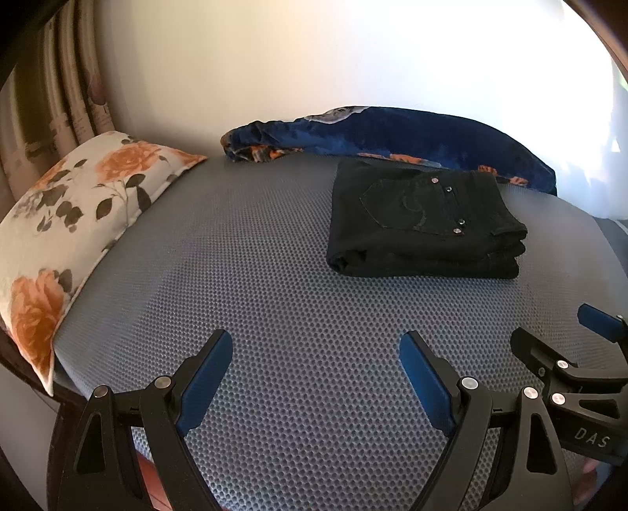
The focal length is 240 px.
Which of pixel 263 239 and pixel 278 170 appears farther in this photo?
pixel 278 170

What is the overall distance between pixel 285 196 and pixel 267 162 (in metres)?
0.165

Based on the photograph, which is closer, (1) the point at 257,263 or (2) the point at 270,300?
(2) the point at 270,300

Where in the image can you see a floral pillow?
[74, 220]

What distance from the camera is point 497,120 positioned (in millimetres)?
375

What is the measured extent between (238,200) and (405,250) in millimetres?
295

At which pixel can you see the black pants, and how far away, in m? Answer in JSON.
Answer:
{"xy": [424, 225], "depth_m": 0.245}

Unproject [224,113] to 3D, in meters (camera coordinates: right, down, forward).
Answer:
(-0.246, -0.413, 0.538)

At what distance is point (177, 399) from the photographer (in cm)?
6.1

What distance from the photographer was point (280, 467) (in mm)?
138

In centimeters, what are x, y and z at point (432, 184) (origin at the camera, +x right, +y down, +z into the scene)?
(15.9, -10.8, 28.5)

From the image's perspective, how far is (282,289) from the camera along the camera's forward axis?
26.0cm

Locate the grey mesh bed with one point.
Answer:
[243, 275]

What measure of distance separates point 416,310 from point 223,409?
0.207m

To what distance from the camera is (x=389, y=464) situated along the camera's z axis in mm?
132

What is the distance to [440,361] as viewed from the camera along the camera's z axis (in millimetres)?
79

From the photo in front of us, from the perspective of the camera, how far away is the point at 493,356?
177 mm

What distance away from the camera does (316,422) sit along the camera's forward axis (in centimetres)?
16.5

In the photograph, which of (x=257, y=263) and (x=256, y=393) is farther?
(x=257, y=263)

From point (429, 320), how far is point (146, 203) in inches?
21.83
